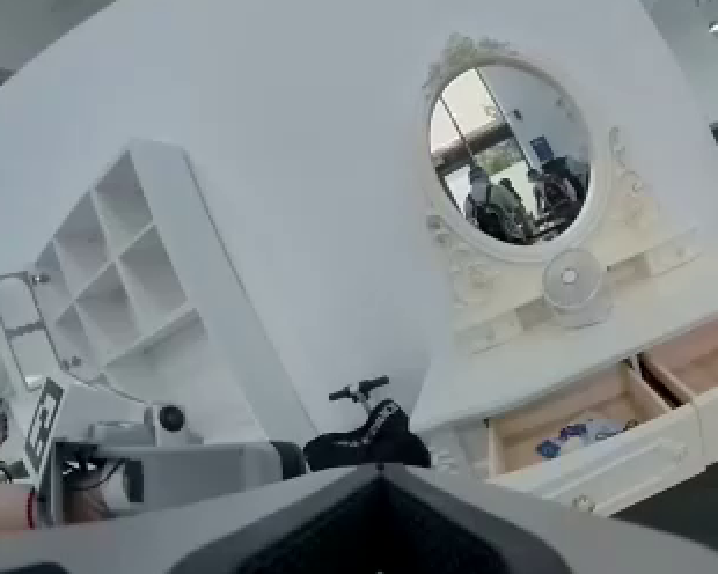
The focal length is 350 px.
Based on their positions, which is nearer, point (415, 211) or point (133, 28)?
point (415, 211)

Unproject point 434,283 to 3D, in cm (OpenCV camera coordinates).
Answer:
(23.6, -1.2, 108.0)

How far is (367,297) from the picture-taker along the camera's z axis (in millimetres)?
1159

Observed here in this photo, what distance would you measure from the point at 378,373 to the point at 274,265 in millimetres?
535

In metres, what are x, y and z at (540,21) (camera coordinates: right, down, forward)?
(0.515, -0.788, 0.807)

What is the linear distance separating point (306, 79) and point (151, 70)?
0.777 m

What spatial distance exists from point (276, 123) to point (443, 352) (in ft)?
3.165

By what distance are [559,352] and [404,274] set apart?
0.554 metres

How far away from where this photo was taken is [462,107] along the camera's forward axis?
972 millimetres

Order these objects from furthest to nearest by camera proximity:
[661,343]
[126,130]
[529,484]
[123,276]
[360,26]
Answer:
[126,130], [123,276], [360,26], [661,343], [529,484]

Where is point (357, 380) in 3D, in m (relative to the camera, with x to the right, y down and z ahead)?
(-0.007, 0.334, 1.214)

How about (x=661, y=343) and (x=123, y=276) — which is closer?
(x=661, y=343)

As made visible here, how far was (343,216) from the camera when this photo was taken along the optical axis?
1.141 m

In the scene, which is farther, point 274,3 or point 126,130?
point 126,130

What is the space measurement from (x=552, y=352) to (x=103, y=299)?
1.720 m

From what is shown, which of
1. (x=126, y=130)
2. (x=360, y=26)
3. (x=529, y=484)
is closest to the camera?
(x=529, y=484)

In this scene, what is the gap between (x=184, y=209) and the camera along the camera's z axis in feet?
3.921

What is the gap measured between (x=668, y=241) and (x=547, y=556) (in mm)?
1010

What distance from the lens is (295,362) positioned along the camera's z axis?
1.278m

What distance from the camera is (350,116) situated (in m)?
1.076

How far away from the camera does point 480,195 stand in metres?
0.998

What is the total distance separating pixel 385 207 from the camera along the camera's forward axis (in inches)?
43.00

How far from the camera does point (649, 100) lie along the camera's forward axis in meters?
0.747
